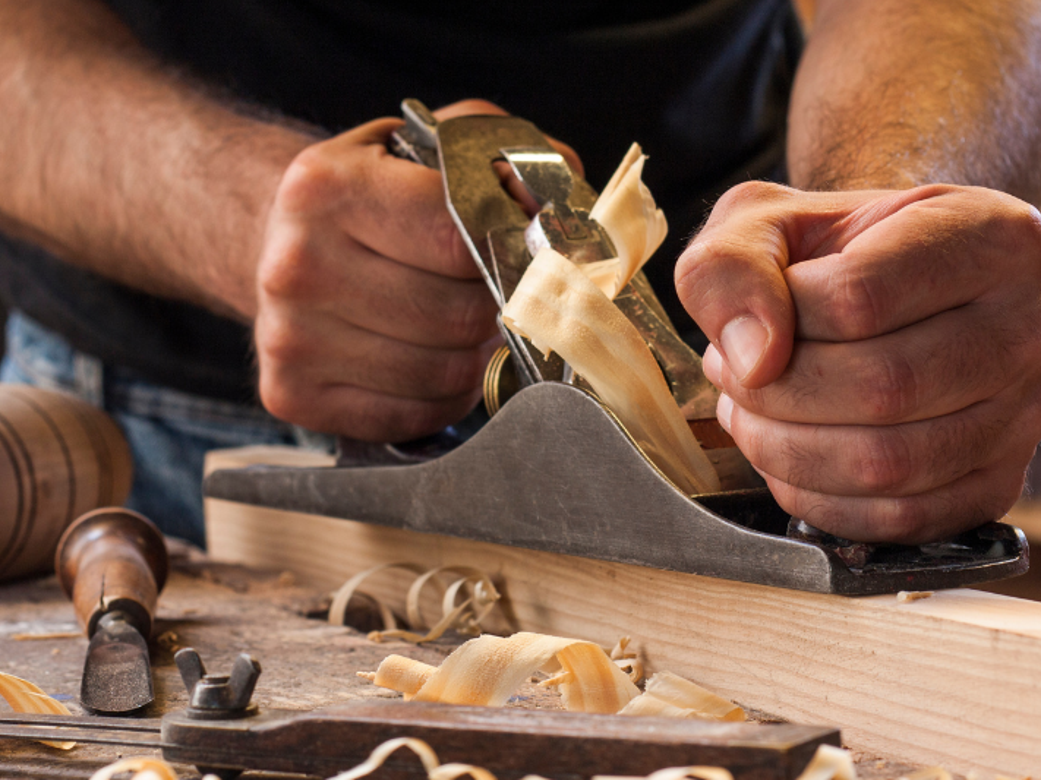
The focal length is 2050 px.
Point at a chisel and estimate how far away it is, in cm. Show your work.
Pixel: (113, 603)
Edge pixels: (110, 508), (117, 714)
Apparent size = sqrt((117 - 110)^2 + (714 - 508)^2) = 206 px
Real size: about 6.0 cm
Depth = focal length * real size / apparent size = 2050 * 6.0 / 206 = 59.7 cm
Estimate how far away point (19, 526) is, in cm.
68.1
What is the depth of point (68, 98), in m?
0.80
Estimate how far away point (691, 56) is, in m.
0.85
